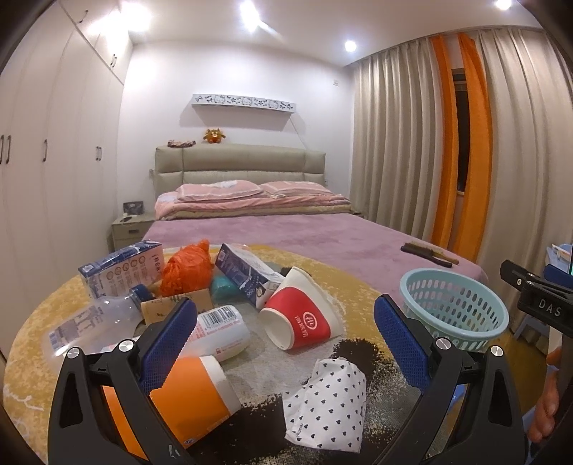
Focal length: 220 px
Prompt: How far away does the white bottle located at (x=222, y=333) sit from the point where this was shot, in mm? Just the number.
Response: 184

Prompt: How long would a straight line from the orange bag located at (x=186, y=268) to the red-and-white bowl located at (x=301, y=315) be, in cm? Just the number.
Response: 15.2

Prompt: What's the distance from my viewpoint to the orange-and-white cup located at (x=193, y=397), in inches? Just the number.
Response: 4.2

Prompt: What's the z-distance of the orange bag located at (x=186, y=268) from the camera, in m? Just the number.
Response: 0.257

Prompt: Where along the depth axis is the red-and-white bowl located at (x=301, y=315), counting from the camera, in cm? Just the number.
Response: 22.0

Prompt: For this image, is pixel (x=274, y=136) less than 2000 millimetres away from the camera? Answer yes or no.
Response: no

